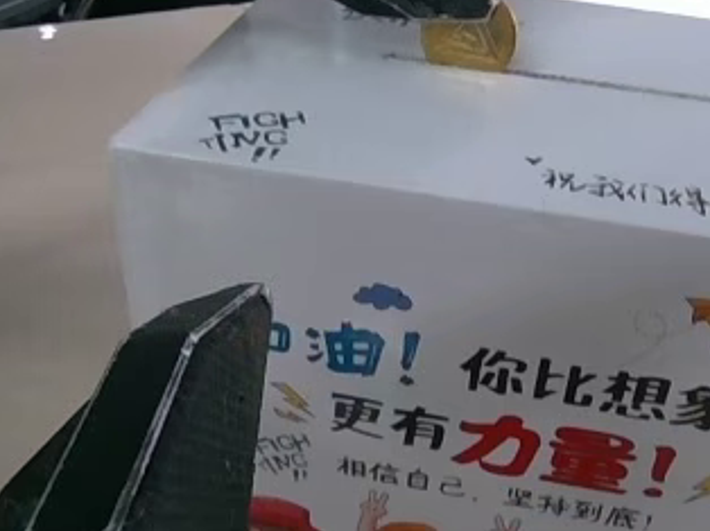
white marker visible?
no
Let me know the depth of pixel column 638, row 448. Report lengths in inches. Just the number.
7.2
